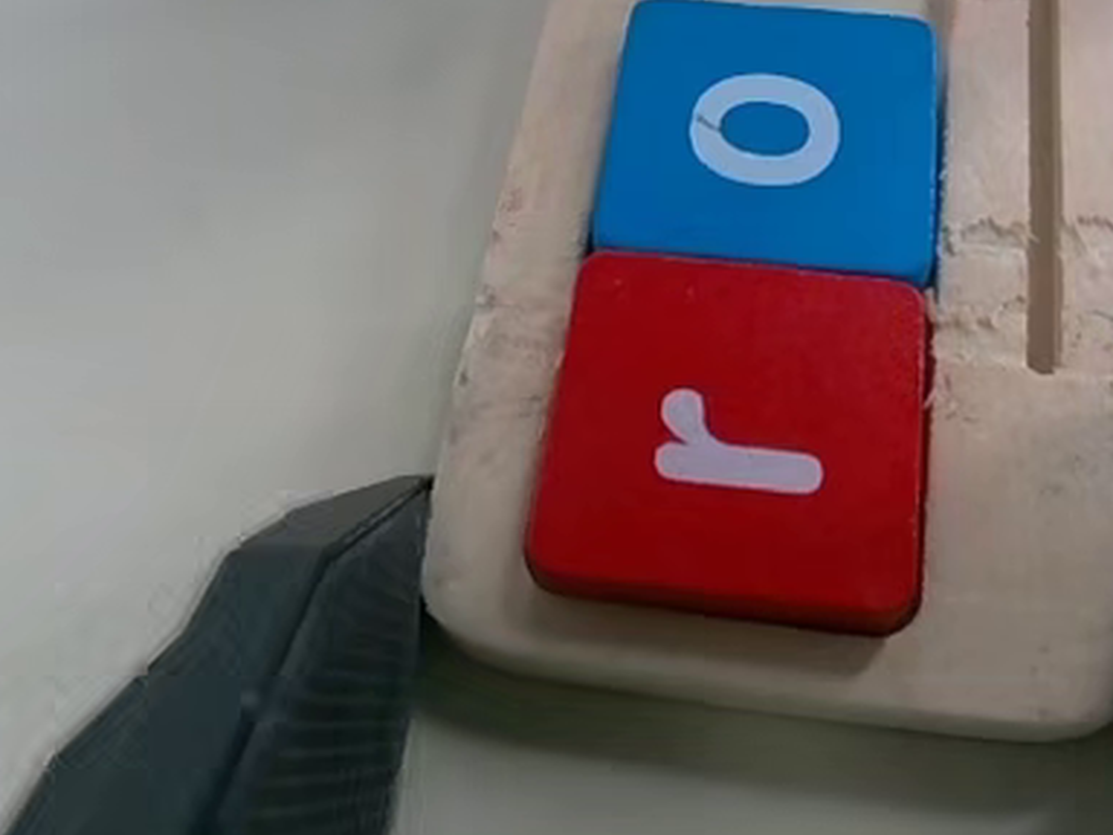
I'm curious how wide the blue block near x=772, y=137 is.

3 cm

